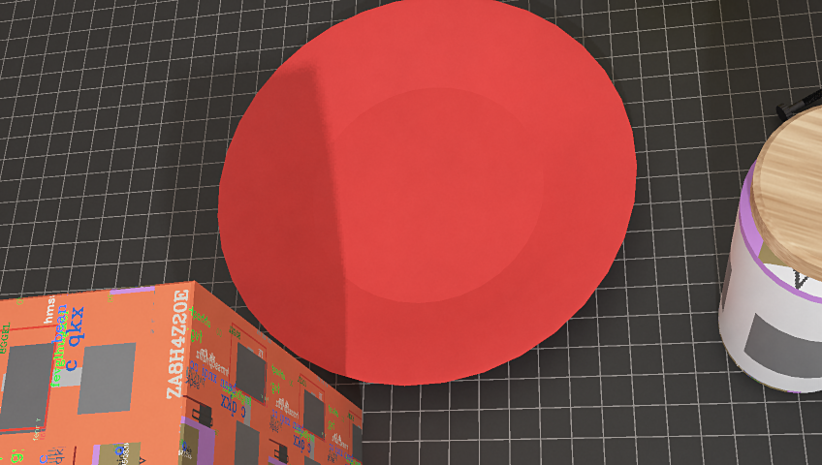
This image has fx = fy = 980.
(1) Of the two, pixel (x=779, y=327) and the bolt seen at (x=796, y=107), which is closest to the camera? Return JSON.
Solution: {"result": "pixel (x=779, y=327)"}
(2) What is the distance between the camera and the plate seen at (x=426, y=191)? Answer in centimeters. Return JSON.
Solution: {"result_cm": 49.5}
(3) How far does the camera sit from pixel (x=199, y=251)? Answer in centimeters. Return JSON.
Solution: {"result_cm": 51.7}
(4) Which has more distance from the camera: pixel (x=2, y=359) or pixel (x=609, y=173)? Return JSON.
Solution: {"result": "pixel (x=609, y=173)"}
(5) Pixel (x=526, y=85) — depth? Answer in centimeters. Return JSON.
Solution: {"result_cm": 49.9}
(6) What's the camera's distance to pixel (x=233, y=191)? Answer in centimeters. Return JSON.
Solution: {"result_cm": 50.2}
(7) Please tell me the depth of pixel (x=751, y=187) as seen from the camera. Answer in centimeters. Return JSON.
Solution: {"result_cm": 31.2}
